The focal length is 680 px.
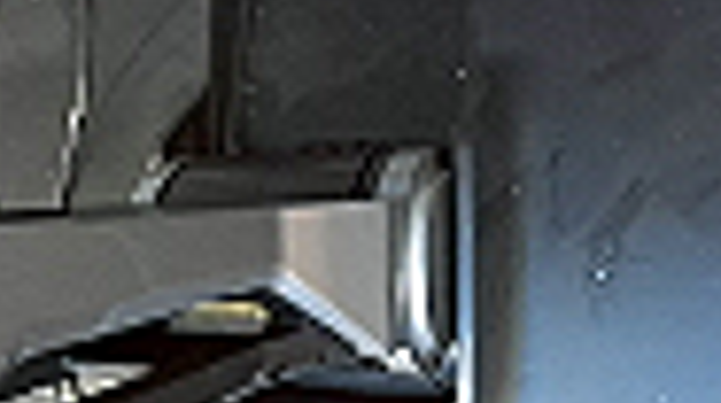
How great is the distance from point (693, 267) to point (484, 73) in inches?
6.58

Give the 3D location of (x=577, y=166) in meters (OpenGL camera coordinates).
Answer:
(0.127, 0.020, -0.398)

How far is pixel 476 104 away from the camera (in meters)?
0.42

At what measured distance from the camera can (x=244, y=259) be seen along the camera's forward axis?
0.25 metres

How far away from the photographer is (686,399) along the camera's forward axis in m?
0.36

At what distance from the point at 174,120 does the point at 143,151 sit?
0.04 metres

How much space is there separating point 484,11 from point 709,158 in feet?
0.52

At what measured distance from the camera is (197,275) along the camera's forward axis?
0.23m

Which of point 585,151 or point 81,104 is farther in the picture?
point 81,104

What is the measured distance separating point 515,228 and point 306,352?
170 mm

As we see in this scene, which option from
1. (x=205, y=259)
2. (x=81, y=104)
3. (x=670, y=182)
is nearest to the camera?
(x=205, y=259)

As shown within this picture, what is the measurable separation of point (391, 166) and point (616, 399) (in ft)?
0.61

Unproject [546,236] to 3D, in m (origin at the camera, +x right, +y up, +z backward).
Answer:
(0.111, -0.021, -0.401)

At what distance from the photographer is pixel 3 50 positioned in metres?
0.59

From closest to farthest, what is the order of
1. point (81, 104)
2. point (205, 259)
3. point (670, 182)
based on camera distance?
point (205, 259)
point (670, 182)
point (81, 104)

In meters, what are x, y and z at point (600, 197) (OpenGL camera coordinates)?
(0.139, 0.002, -0.391)

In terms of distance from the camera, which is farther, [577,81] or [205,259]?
[577,81]

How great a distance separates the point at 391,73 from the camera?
47.9 centimetres

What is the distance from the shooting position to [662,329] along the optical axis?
37.2 centimetres

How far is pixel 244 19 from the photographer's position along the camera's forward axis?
0.53 metres

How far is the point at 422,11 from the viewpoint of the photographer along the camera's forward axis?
0.48 metres

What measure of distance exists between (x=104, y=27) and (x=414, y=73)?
0.25m
